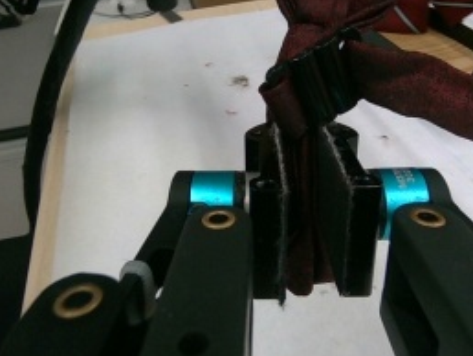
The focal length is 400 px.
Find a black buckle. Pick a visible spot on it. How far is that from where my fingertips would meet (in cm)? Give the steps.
Where the fingertips would meet: pixel (288, 163), depth ≈ 11.2 cm
Black buckle: pixel (318, 72), depth ≈ 9.1 cm
Ahead = object depth - fingertip depth = 9.1 - 11.2 = -2.1 cm
Right of the fingertips ≈ 0.5 cm
Down from the fingertips ≈ -2.2 cm
Straight-line distance = √(ahead² + right² + down²) = √((-2.1)² + 0.5² + (-2.2)²) = 3.1 cm
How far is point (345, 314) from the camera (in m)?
0.217
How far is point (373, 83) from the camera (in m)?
0.092
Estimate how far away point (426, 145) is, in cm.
32.3
